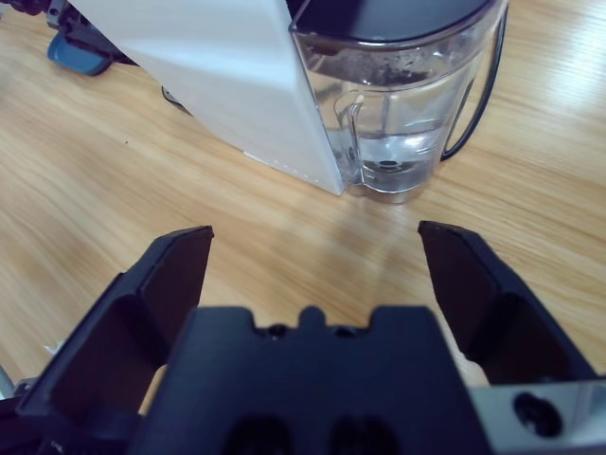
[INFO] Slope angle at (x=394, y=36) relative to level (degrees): 1
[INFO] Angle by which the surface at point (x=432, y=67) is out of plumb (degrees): 6
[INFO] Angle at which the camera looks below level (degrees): 67
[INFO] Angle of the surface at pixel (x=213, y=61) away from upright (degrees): 12
